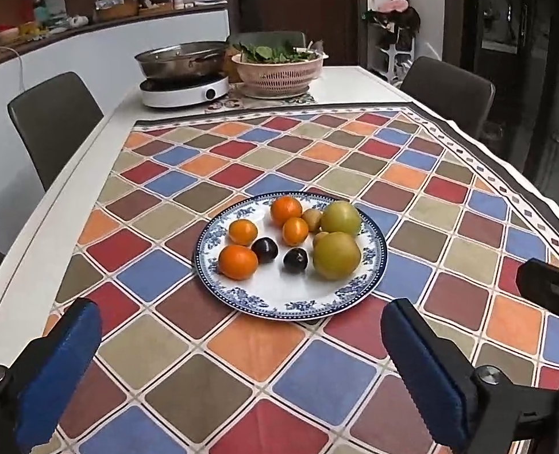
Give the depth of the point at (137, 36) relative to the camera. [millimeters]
1680 mm
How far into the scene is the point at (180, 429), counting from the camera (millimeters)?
240 mm
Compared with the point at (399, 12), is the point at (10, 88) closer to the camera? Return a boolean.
True
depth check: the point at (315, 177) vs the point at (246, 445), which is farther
The point at (315, 177)
